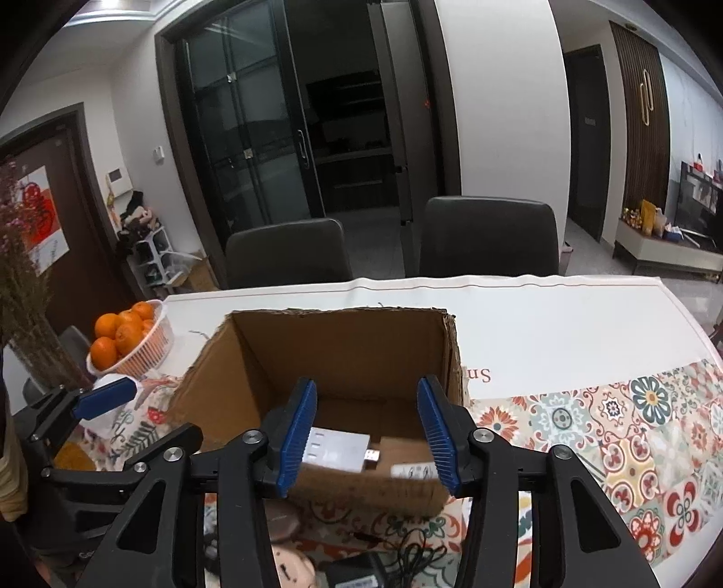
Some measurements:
**In this picture, how far from the camera is pixel (255, 345) in centimetres? Round it.**
30 centimeters

**In this picture, how far from the camera is pixel (427, 459) in centimetres? Round it.**
26 centimeters

**In this picture, how far from the camera is pixel (171, 147) in centimetres? Round it.**
114 centimeters

**In this picture, how far from the camera is pixel (157, 198) in centimetres? Round it.**
135 centimeters

